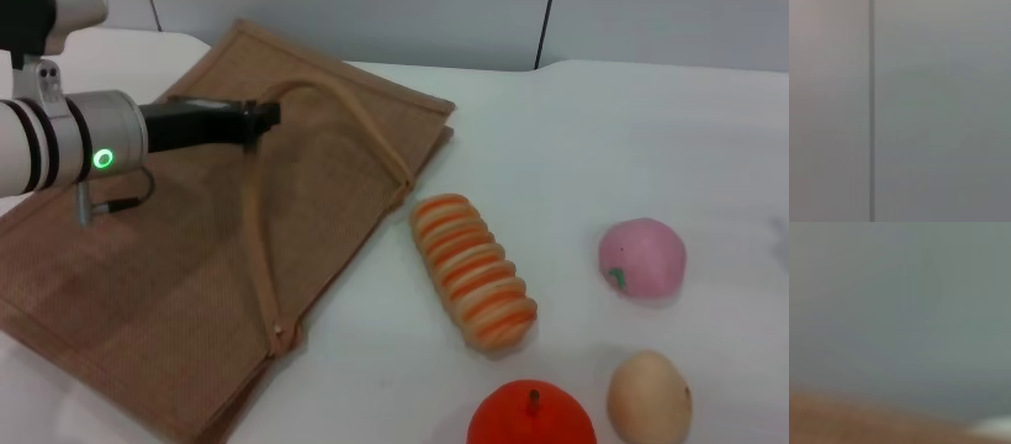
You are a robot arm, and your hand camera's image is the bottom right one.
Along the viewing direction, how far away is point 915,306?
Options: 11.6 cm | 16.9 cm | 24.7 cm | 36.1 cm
36.1 cm
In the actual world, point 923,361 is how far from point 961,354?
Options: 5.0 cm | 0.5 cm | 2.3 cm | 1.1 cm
2.3 cm
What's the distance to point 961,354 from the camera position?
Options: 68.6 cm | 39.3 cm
39.3 cm
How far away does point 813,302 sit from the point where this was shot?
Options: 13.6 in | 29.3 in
13.6 in
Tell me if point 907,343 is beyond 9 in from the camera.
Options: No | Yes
Yes
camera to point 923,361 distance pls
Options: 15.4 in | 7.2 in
15.4 in
